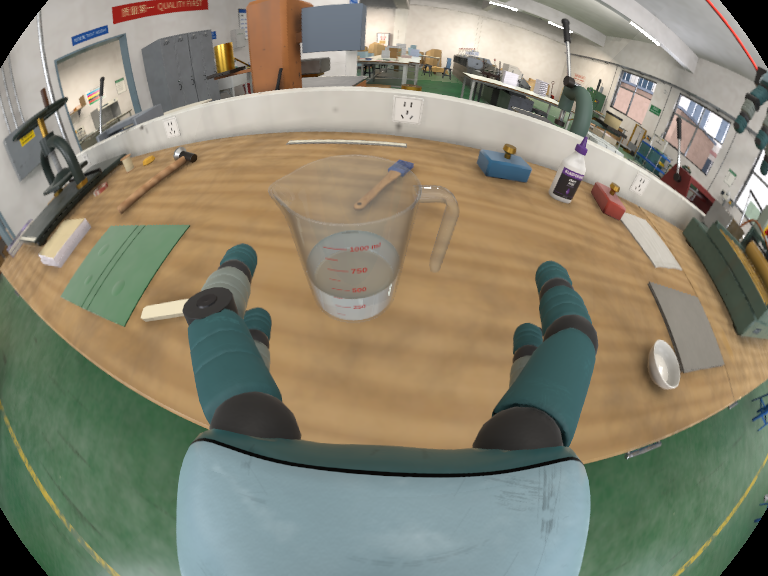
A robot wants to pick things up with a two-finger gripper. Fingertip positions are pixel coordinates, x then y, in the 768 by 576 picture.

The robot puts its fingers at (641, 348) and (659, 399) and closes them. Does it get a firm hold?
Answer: Yes

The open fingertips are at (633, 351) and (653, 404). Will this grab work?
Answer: No

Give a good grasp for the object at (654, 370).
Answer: [[640, 352], [661, 399]]

